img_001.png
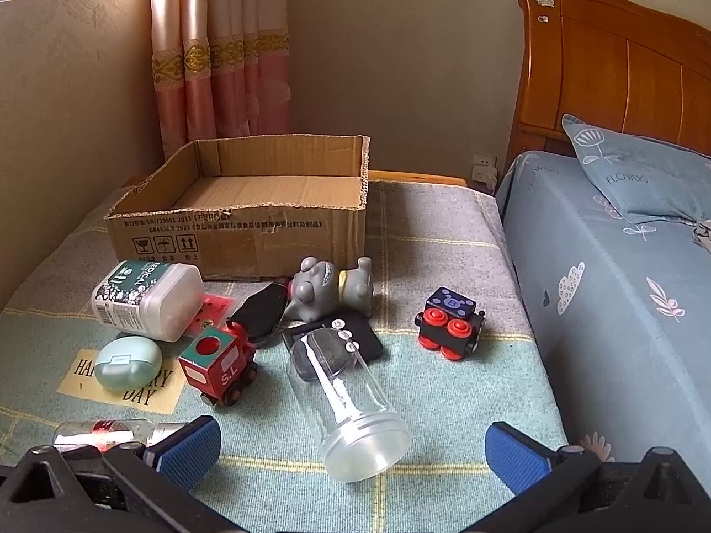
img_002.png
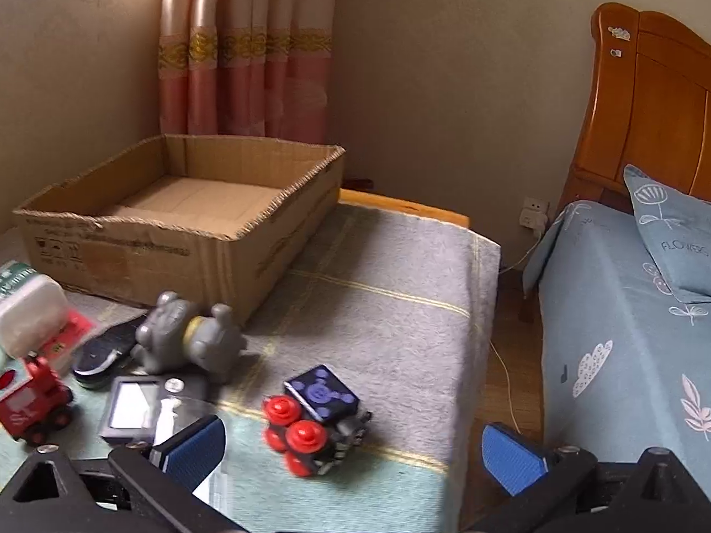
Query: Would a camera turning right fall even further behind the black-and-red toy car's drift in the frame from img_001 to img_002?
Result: yes
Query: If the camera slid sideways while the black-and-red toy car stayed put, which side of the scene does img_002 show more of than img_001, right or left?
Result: right
